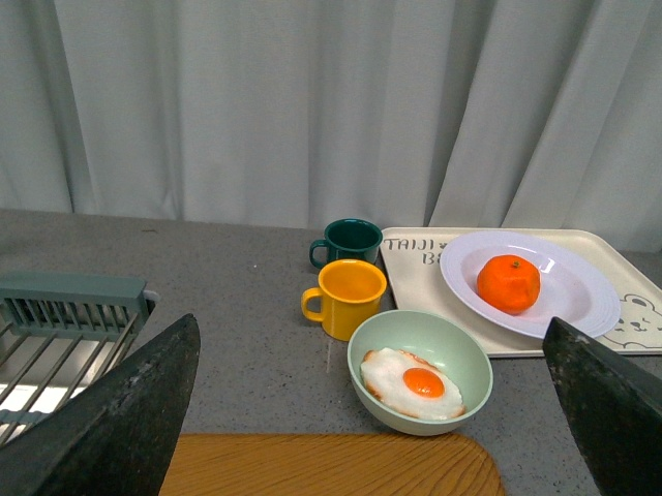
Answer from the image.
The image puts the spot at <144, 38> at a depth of 544 millimetres.
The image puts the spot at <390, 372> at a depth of 404 millimetres.
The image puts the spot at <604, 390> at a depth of 80 millimetres.
